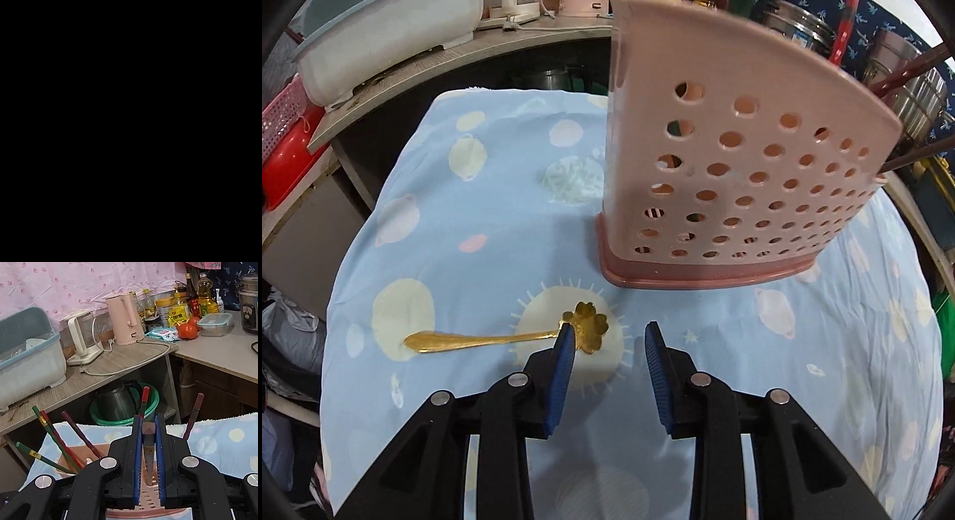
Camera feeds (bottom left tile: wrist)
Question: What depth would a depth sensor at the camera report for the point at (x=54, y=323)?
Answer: 91.4 cm

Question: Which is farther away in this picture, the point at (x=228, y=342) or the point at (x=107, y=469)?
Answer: the point at (x=228, y=342)

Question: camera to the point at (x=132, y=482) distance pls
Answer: 7.3 cm

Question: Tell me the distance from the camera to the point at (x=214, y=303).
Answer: 100.5 cm

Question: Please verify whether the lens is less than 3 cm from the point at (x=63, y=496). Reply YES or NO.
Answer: NO

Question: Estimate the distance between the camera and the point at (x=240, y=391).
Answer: 74.3 cm

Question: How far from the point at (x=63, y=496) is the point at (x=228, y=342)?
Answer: 88.3 cm

